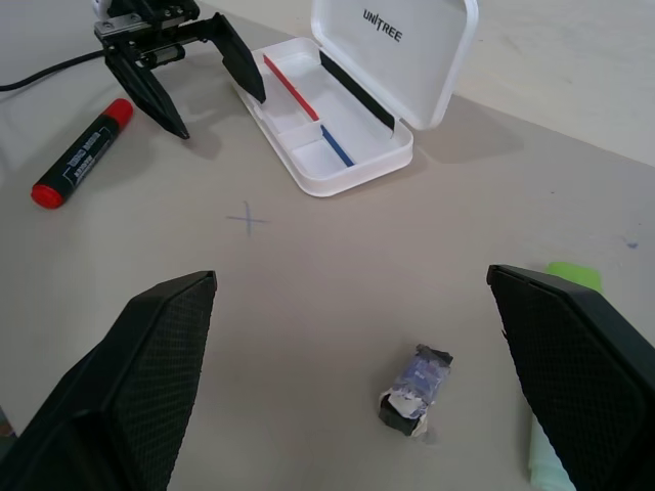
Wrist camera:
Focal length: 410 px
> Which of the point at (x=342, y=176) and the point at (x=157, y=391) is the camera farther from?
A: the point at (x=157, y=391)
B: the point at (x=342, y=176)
B
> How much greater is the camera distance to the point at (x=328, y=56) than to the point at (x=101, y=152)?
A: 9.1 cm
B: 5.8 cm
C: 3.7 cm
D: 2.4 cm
B
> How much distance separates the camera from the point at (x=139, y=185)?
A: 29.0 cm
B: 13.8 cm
A
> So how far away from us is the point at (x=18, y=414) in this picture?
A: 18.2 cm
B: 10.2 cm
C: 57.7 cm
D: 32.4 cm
A
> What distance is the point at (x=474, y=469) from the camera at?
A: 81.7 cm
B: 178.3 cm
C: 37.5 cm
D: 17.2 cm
D
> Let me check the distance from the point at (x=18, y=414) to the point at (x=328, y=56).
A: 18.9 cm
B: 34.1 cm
B
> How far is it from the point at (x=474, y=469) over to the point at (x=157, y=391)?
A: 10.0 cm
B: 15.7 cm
B
